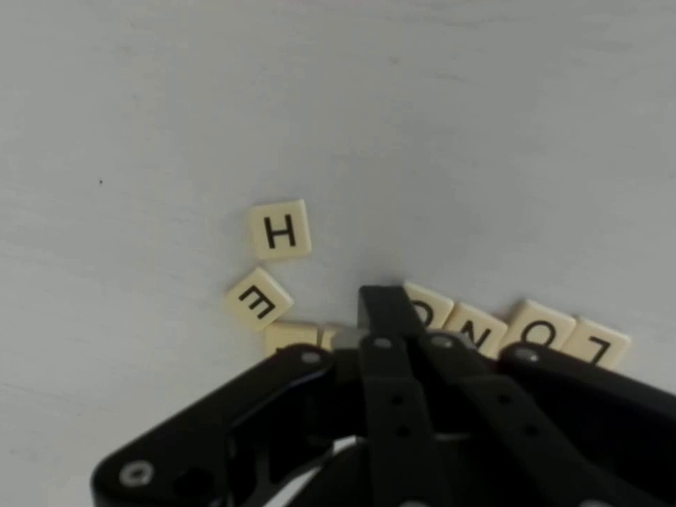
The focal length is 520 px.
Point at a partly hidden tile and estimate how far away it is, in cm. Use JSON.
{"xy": [597, 343], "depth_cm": 17.5}
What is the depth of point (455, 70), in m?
0.149
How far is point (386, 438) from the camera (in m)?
0.087
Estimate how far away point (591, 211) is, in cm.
15.9
